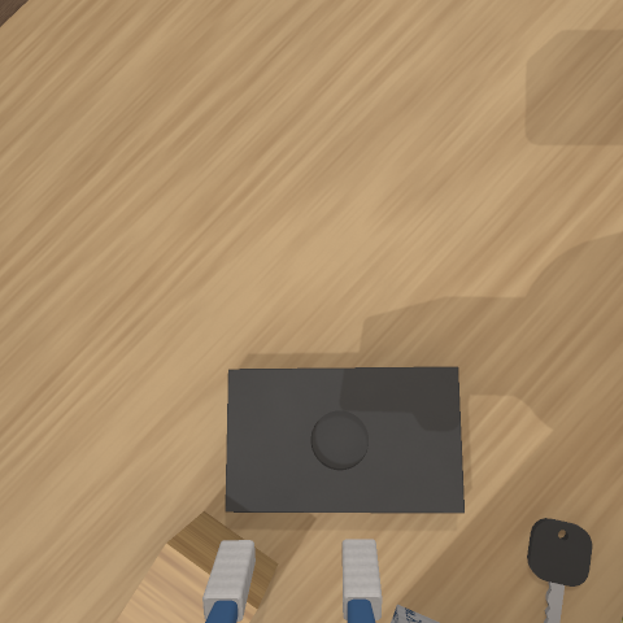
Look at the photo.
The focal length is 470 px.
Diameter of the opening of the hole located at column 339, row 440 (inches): 0.9
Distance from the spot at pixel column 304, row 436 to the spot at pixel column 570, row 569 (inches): 4.5
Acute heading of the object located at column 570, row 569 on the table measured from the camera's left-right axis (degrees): 78
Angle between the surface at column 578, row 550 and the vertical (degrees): 90
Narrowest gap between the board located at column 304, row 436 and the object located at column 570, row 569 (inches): 1.2
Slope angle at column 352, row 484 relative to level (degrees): 0
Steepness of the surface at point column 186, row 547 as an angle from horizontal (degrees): 90
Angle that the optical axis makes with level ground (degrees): 80
